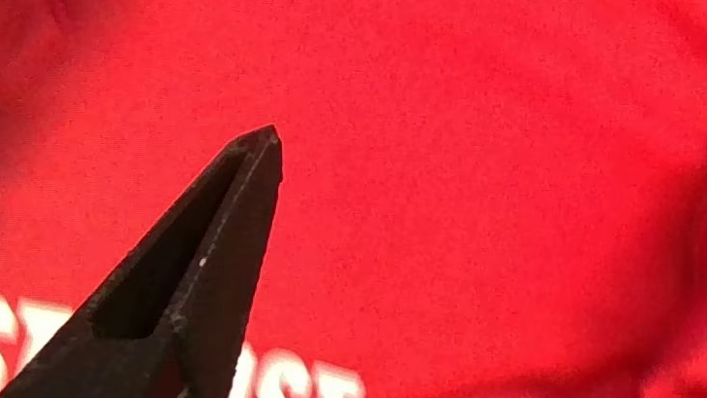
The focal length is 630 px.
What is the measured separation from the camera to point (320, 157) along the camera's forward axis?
0.175 meters

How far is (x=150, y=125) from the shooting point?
0.564 feet

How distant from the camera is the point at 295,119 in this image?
174 millimetres

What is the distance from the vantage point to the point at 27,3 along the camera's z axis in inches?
6.25

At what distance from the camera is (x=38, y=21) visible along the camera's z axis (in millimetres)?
161

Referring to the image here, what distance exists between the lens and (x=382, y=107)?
175 millimetres
